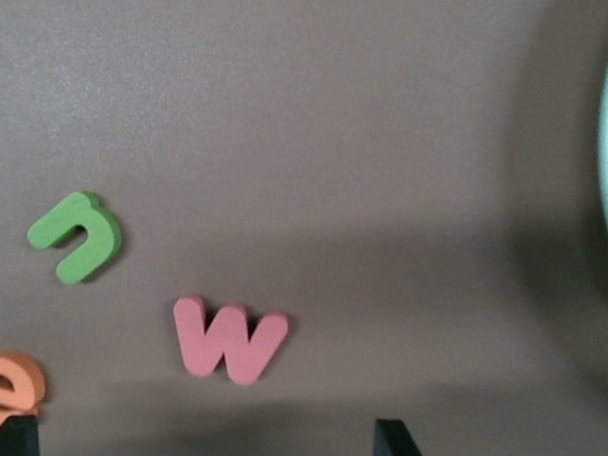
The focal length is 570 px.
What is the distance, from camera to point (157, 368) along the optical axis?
0.186 metres

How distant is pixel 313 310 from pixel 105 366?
72mm

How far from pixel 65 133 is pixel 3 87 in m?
0.025

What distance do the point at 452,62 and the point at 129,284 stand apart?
123 mm

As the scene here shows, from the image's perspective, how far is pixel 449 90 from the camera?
7.08 inches

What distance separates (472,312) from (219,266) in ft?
0.269

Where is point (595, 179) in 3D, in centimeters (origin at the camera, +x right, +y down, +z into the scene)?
(8.9, -1.5, 18.4)

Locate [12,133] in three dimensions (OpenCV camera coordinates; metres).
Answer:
(-0.094, -0.031, 0.176)

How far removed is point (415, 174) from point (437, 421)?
80 mm

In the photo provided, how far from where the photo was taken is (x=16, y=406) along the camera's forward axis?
0.177m

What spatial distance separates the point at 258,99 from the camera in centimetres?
17.8

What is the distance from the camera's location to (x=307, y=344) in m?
0.187

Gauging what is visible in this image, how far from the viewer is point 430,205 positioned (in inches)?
7.21

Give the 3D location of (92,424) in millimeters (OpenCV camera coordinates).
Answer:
(-72, 66, 187)

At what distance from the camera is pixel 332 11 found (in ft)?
0.578

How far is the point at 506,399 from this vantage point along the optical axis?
19.0 cm

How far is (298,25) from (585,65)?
8.7cm

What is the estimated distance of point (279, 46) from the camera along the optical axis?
177mm
